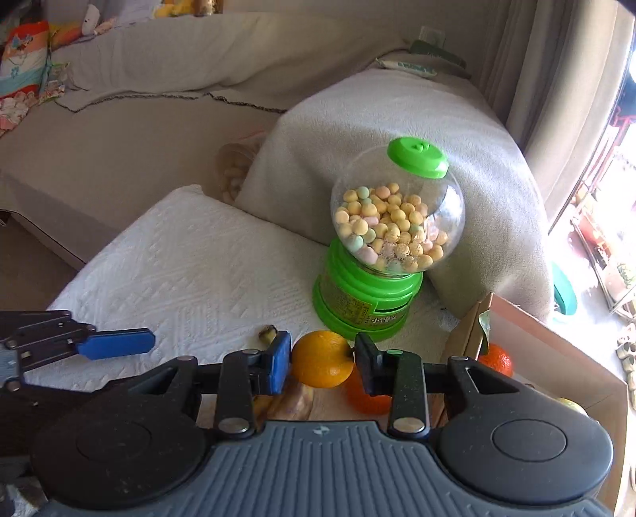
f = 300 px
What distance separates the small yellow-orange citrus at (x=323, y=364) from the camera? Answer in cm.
Depth: 12.3 centimetres.
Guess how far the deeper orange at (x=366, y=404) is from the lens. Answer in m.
Roughly 0.176 metres.
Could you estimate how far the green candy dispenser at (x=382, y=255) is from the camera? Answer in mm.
Close to 180 millimetres.
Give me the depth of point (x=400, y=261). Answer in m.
Its depth is about 0.178 metres.
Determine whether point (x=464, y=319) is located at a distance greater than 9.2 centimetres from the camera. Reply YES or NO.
YES
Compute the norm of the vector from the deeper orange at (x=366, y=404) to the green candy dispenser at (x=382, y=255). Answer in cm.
Approximately 9.7 centimetres.
